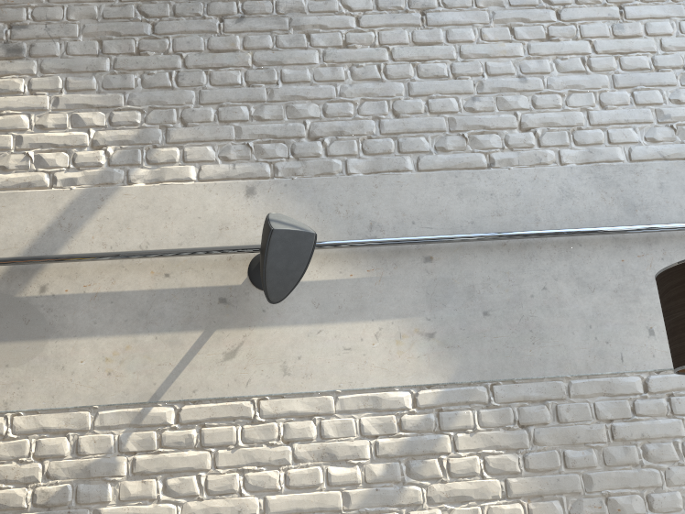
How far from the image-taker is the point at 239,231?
291 centimetres

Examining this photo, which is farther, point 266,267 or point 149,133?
point 149,133

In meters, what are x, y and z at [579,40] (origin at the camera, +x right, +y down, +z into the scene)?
(0.95, -0.87, 3.24)

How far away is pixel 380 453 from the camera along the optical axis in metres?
2.76

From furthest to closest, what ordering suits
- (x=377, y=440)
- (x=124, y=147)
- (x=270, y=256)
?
(x=124, y=147), (x=377, y=440), (x=270, y=256)

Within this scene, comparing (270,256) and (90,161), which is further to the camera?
(90,161)

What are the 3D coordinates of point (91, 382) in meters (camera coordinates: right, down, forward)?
(-0.85, 0.42, 2.73)

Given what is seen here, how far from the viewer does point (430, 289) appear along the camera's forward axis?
292 centimetres

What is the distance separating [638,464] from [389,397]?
873 mm

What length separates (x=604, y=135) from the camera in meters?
3.15

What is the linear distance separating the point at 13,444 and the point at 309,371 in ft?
3.29

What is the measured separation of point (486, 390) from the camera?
285cm

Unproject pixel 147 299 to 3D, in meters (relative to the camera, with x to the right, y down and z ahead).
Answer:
(-0.68, 0.15, 2.82)

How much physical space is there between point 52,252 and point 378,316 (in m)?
1.17

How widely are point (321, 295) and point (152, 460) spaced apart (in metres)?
0.79

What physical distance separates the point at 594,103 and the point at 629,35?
1.16 ft

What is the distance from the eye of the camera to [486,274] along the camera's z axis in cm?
295

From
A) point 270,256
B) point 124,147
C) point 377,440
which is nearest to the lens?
point 270,256

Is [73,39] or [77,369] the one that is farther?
[73,39]

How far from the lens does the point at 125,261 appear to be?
284cm

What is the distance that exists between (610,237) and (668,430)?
70 centimetres

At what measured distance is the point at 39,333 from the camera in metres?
2.75

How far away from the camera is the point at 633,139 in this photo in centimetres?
315
